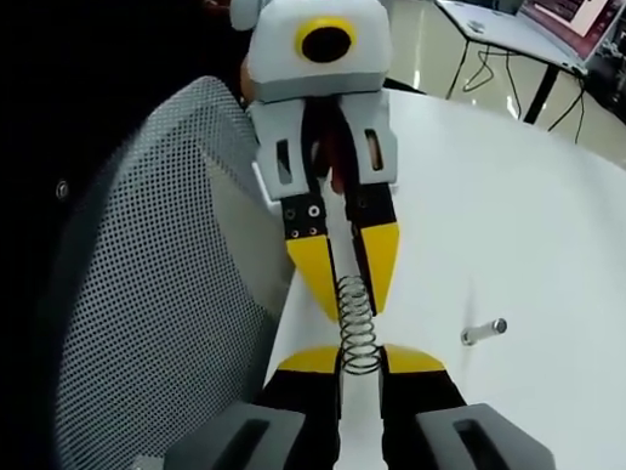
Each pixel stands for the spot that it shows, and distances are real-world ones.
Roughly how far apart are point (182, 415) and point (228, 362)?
7.0 cm

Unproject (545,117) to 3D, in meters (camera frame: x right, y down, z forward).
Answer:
(1.866, -1.003, 1.285)

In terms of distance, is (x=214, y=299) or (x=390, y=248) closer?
(x=390, y=248)

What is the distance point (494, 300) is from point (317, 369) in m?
0.203

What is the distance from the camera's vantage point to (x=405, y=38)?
6.998 feet

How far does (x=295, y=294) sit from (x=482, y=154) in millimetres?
307

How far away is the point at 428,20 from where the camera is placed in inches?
84.92

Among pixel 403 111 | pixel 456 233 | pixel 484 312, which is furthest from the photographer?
pixel 403 111

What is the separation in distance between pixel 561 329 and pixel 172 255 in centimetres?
37.1

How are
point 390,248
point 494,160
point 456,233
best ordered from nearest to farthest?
point 390,248, point 456,233, point 494,160

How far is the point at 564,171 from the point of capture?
0.258 m

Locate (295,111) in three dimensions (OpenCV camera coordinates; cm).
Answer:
(-1.2, -7.4, 14.2)

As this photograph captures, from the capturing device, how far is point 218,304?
8.05 inches

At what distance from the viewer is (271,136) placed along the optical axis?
14.5 cm

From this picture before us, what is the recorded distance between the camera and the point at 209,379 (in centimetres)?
18.3

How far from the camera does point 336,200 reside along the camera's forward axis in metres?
0.278

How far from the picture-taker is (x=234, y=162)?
20.6 cm

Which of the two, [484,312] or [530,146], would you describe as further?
[530,146]

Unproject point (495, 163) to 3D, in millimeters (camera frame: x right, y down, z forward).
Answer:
(249, -102, 280)

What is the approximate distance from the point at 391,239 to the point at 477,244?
0.158m

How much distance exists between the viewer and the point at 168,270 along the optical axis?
168 mm

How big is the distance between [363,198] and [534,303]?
8.72 inches

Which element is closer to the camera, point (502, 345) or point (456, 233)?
point (502, 345)
